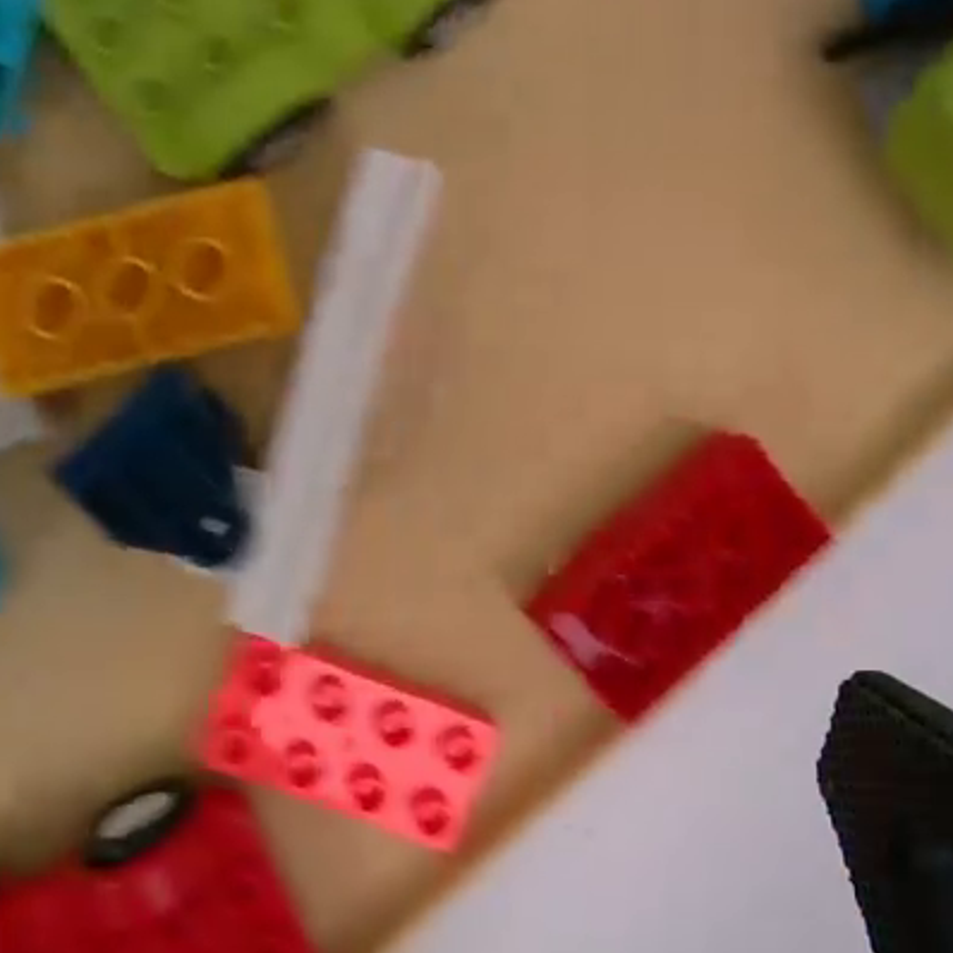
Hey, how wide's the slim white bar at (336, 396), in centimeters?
1.6cm

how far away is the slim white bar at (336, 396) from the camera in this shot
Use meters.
0.183m

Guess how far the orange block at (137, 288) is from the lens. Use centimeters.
19.7cm

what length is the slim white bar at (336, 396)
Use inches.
3.8in

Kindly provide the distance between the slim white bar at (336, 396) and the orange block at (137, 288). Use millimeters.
50mm

